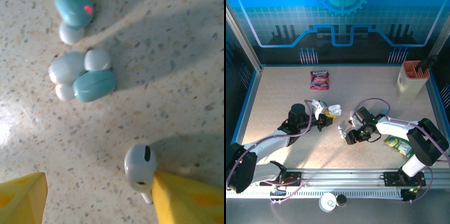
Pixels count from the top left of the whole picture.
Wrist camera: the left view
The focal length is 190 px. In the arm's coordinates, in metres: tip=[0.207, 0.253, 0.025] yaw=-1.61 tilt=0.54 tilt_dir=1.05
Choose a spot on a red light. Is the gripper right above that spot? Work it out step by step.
Red light: at (88, 9)
Going straight down, the gripper lands at: (112, 166)
Error right in the picture: about -0.007 m
Error up in the picture: about 0.082 m
Picture right, in the arm's axes = (cos(yaw), sin(yaw)) = (cos(-1.61), sin(-1.61)) = (-0.039, -0.999)
Picture up, in the arm's axes = (-sin(yaw), cos(yaw)) = (0.999, -0.039)
Move = error right * picture right + error up * picture up = -0.007 * (-0.039, -0.999) + 0.082 * (0.999, -0.039) = (0.082, 0.004) m
Goal = tip + move = (0.207, 0.253) + (0.082, 0.004) = (0.289, 0.257) m
Length of the move = sqrt(0.082^2 + 0.004^2) = 0.082 m
Lined up (within 0.02 m)? 0.082 >= 0.02, so no
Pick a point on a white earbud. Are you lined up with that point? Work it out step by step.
White earbud: at (139, 170)
Going straight down, the gripper lands at: (112, 166)
Error right in the picture: about 0.020 m
Error up in the picture: about 0.010 m (measured parallel to the ground, though from here the point appears below the landing spot)
Picture right, in the arm's axes = (cos(yaw), sin(yaw)) = (cos(-1.61), sin(-1.61)) = (-0.039, -0.999)
Picture up, in the arm's axes = (-sin(yaw), cos(yaw)) = (0.999, -0.039)
Move = error right * picture right + error up * picture up = 0.020 * (-0.039, -0.999) + 0.010 * (0.999, -0.039) = (0.009, -0.020) m
Goal = tip + move = (0.207, 0.253) + (0.009, -0.020) = (0.216, 0.233) m
Length of the move = sqrt(0.009^2 + (-0.020)^2) = 0.022 m
Lined up (within 0.02 m)? 0.022 >= 0.02, so no
